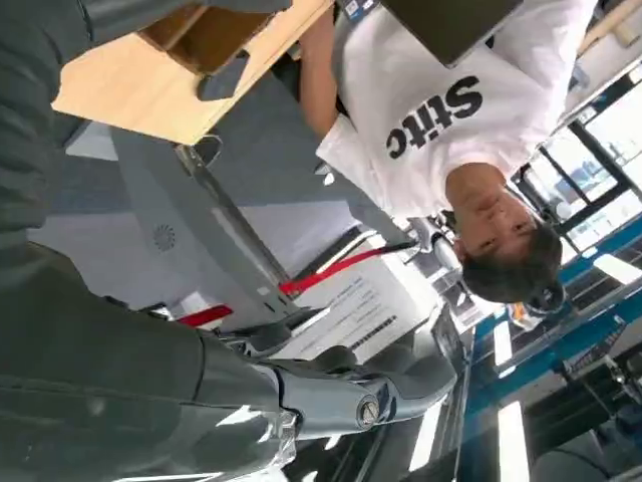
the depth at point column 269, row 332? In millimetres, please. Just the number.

1351

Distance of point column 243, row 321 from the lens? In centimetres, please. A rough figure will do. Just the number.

145

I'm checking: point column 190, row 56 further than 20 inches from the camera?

No.

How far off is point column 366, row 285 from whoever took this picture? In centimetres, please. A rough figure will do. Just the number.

828

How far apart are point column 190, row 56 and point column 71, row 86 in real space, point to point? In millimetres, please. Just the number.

186

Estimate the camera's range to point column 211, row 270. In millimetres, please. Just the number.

1474

